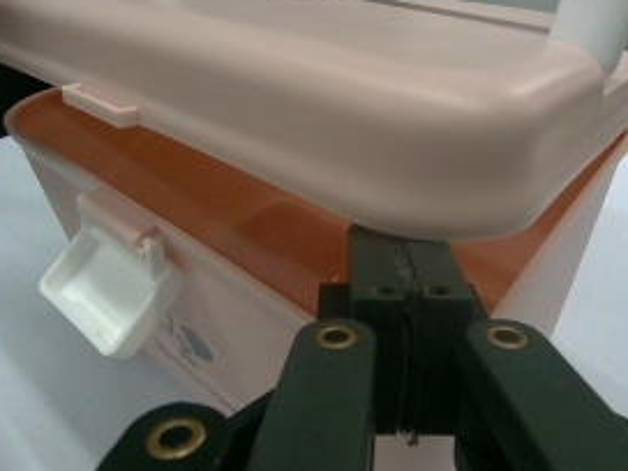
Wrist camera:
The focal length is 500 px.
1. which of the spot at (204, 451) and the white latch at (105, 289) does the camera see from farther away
white latch at (105, 289)
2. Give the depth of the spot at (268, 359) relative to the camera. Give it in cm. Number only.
14.9
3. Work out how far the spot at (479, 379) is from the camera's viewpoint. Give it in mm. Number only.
65
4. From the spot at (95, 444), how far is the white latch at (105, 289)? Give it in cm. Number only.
11.3
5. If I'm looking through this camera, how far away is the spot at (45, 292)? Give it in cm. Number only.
16.9
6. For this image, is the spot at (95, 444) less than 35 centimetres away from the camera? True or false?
true
